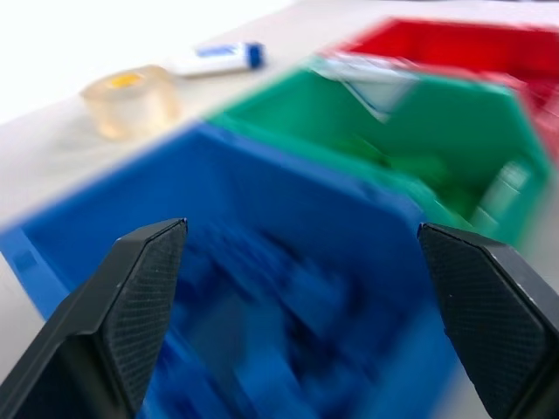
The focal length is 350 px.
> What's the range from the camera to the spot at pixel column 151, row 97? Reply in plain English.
It's about 40.5 centimeters away.
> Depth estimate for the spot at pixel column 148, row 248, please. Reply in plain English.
Estimated at 7.3 centimeters.
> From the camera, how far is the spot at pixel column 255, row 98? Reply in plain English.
Looks like 24.6 centimeters.
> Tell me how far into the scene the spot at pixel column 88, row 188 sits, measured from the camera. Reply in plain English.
Looks like 18.3 centimeters.
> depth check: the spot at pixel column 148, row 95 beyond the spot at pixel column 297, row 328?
yes
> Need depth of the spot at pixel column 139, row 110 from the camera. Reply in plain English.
Roughly 40.5 centimeters.
